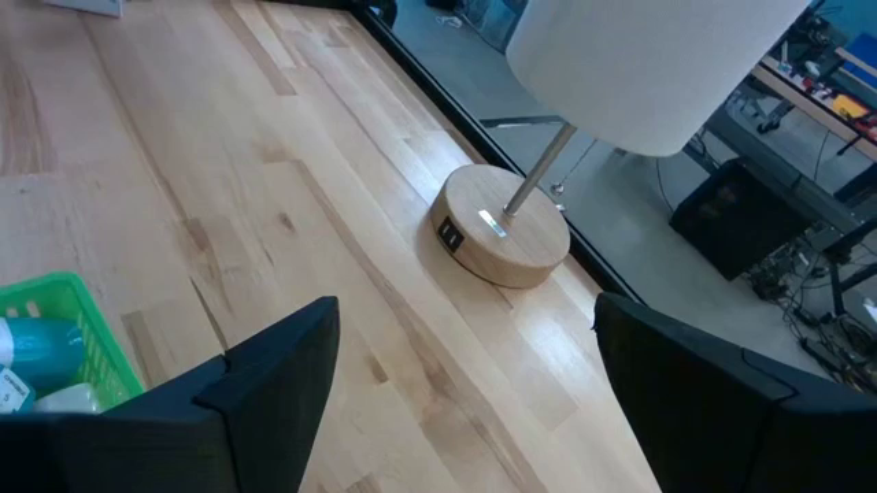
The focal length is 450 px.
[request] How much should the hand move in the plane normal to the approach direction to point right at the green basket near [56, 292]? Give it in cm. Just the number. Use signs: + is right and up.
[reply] [-19.2, -4.1]
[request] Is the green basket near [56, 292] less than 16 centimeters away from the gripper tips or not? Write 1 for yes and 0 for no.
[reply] 0
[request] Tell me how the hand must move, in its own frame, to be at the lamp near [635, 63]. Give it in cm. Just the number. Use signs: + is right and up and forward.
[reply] [+10.8, +6.3, +19.1]
